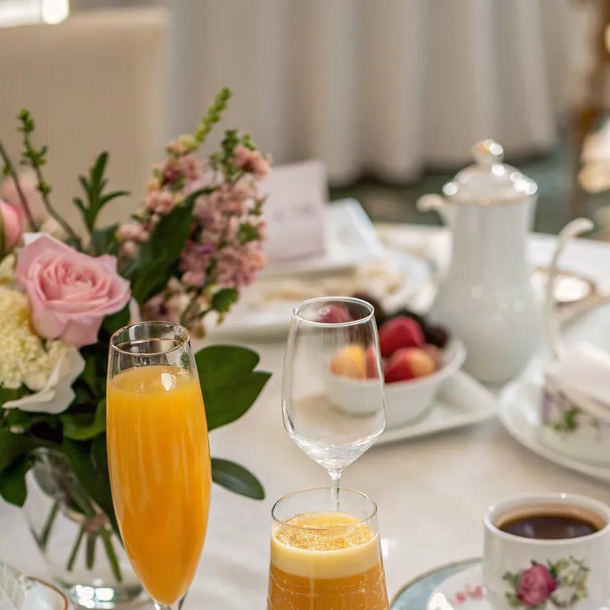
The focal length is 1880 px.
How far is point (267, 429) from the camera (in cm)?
140.0
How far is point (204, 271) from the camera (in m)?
1.161
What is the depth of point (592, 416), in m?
1.288
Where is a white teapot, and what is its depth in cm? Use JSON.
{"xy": [490, 265], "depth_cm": 145.4}
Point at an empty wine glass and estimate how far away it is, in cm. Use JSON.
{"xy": [334, 383], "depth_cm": 100.3}
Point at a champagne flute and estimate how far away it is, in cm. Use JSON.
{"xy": [161, 523], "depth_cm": 100.2}
